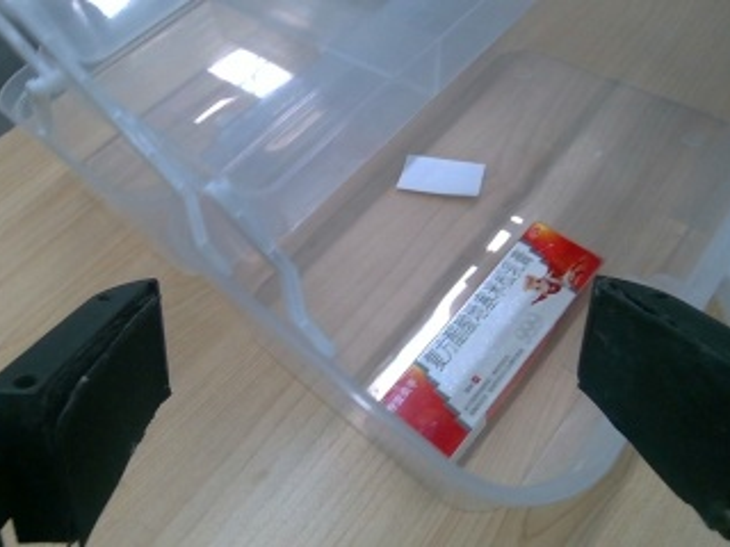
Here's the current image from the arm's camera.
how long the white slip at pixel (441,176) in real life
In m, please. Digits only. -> 0.053
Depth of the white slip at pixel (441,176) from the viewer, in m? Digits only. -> 0.325
